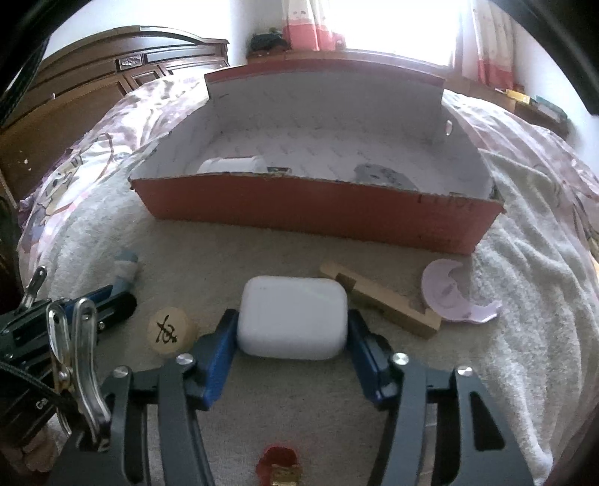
Of the red cardboard box at x=318, y=217 and the wooden block at x=381, y=303, the one nearer the lens is the wooden block.
Seen from the camera, the white rounded case at x=292, y=318 lies at a depth of 10 centimetres.
Seen from the camera, point x=233, y=68 lies at a depth of 19 centimetres.
Seen from the camera, point x=153, y=199 lies at a depth of 16 centimetres.
From where the picture was taken, point x=225, y=397 is about 10 centimetres away.
Along the camera's viewing axis, point x=173, y=98 is 51 centimetres out.
The z-distance from the camera to point x=296, y=237 is 15 centimetres.
